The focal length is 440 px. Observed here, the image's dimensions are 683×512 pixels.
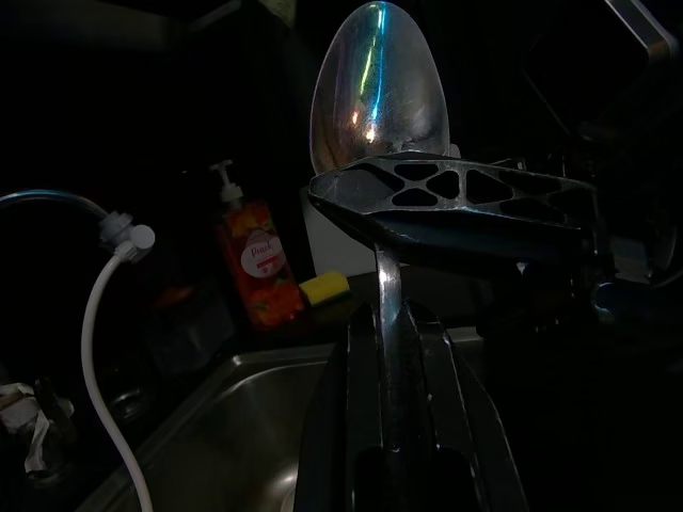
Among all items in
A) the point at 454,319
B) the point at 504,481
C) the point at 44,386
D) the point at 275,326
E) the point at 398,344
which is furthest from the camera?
the point at 275,326

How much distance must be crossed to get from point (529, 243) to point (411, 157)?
1.47 inches

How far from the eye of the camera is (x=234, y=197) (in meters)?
0.65

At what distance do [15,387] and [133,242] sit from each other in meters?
0.18

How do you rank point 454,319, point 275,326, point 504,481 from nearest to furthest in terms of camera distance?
point 504,481, point 454,319, point 275,326

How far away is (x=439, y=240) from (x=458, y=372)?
0.03m

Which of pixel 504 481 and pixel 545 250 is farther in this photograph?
pixel 545 250

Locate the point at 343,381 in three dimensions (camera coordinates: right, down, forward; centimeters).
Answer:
(0.0, 2.4, 8.1)

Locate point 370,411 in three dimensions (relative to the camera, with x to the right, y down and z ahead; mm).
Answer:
(4, 26, 72)

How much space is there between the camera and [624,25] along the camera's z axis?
121mm

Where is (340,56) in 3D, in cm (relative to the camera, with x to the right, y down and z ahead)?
(-0.1, -7.1, 15.4)

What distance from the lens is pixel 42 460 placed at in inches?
15.97

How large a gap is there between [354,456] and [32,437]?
1.622 ft

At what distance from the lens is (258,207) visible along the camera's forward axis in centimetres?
66.0

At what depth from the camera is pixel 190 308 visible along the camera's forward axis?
2.046 ft

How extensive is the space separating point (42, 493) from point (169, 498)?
123 millimetres

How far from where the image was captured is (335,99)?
5.88 inches

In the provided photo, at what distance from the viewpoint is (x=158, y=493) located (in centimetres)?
47.5

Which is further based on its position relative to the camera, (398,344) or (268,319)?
(268,319)

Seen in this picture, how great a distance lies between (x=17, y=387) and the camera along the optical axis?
424 millimetres

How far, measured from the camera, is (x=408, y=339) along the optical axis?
90 millimetres

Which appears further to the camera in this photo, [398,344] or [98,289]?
[98,289]

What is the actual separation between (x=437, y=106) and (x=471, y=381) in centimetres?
10.3
